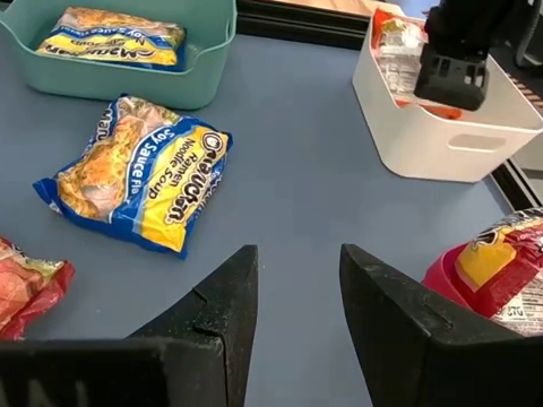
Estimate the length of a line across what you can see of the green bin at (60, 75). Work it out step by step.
Real span ≈ 17.7 cm
Edge pixels: (14, 54), (226, 54)
Span in the image = 226 − 14 = 212 px
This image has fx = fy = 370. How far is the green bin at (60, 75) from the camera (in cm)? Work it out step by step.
Depth = focal length × real span / span in the image = 370 × 17.7 / 212 = 30.9 cm
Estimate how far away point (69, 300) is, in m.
0.236
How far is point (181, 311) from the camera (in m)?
0.067
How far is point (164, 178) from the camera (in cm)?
27.3
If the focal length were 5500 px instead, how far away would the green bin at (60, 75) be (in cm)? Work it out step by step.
Depth = focal length × real span / span in the image = 5500 × 17.7 / 212 = 459.2 cm
